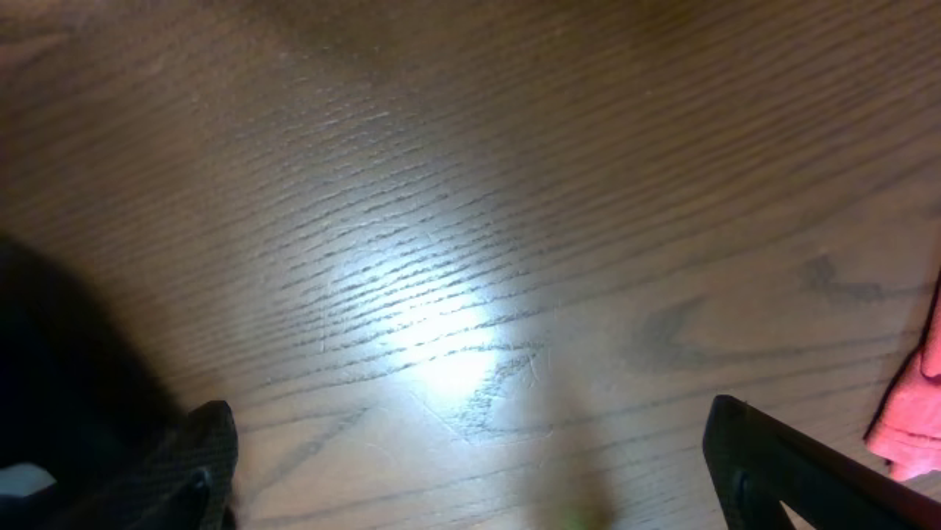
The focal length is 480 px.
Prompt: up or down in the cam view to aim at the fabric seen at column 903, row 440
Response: down

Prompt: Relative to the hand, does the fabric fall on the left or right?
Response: right

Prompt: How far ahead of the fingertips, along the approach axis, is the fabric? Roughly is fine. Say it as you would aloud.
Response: eleven centimetres

